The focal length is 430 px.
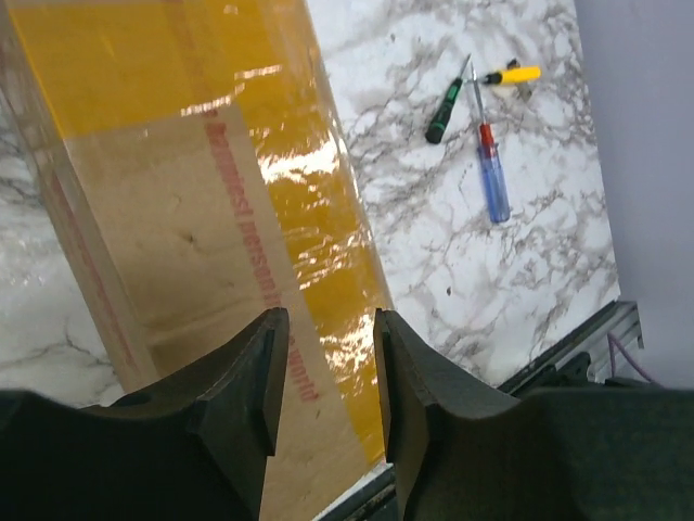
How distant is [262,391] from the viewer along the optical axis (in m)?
0.104

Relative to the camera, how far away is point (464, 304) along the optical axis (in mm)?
492

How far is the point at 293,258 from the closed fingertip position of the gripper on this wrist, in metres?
0.057

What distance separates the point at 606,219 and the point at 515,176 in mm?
286

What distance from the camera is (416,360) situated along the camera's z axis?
0.310ft

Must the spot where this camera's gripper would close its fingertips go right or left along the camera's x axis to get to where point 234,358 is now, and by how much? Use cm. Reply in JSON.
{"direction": "left", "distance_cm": 1.9}

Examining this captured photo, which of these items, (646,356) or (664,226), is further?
(646,356)

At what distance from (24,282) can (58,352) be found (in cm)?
4.6

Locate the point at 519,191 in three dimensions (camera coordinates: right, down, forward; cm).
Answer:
(22.9, -10.1, 57.5)

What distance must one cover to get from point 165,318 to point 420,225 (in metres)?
0.330

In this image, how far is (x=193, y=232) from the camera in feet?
0.561

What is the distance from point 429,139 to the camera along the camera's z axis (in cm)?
46.0

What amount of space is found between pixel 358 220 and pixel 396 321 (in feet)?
0.340

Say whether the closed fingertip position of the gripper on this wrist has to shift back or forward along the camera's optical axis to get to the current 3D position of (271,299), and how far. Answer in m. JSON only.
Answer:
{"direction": "forward", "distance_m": 0.041}

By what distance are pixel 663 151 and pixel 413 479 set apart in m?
0.816

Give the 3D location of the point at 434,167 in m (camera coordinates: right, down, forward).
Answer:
(0.092, -0.108, 0.470)

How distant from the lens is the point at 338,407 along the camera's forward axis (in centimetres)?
20.8

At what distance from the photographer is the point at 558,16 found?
2.188ft

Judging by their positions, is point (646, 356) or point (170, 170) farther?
point (646, 356)

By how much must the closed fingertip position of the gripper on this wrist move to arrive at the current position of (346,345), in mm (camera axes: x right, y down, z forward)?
(5, 21, 64)

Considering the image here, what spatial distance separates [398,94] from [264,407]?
405mm

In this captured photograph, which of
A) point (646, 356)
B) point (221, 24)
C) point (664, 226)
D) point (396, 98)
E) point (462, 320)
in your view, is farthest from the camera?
point (646, 356)

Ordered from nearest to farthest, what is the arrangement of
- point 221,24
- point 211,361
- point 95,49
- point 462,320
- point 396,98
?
point 211,361
point 95,49
point 221,24
point 396,98
point 462,320

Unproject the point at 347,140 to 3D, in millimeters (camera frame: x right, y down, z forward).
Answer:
(-3, -117, 399)

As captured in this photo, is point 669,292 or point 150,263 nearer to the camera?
point 150,263

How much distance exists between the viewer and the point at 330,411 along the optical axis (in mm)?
205

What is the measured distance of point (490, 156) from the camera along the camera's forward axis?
1.679 ft
